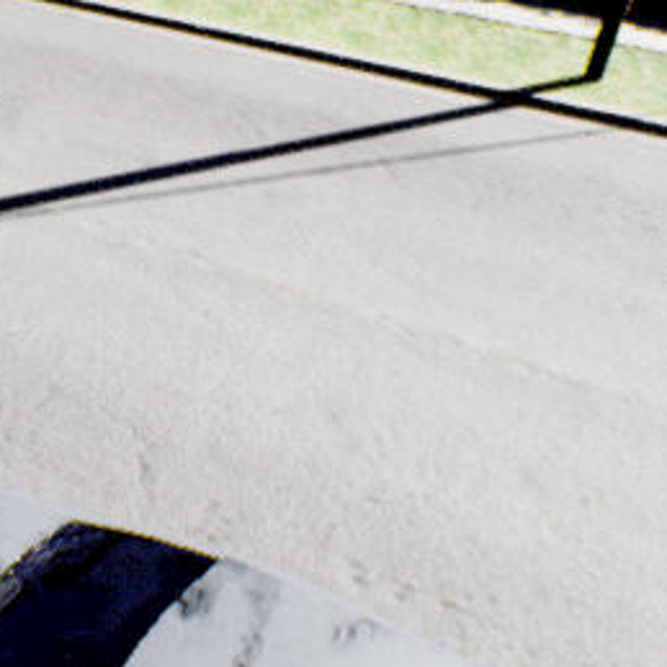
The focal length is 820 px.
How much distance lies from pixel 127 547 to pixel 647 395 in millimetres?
4363

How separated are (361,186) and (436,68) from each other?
9.32 feet

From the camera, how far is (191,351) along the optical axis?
6.03 meters

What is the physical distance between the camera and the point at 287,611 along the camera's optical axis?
294 centimetres

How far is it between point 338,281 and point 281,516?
2.34 meters

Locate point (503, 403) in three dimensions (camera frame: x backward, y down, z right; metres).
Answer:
(-6.16, 0.44, 1.10)

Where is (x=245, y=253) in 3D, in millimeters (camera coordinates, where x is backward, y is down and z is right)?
(-6986, -695, -779)

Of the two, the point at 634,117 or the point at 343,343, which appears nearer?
the point at 343,343

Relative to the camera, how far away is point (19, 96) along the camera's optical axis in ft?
28.0

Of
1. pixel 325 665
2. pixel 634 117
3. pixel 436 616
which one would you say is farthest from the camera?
pixel 634 117

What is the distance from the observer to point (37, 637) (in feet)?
9.50

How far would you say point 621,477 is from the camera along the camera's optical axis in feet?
19.1

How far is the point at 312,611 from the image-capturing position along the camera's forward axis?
296 cm

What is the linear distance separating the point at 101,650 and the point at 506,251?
5.54m

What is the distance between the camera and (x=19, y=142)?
7.81 metres

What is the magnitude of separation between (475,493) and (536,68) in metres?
6.55

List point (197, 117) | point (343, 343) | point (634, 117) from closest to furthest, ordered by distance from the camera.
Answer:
point (343, 343) → point (197, 117) → point (634, 117)

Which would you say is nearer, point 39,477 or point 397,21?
point 39,477

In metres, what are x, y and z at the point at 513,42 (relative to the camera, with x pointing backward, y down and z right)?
(-10.87, -3.77, 2.22)

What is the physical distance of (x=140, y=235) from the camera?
696cm

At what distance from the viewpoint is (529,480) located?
18.7 feet

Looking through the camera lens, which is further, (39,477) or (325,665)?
(39,477)

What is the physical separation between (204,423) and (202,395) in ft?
0.83
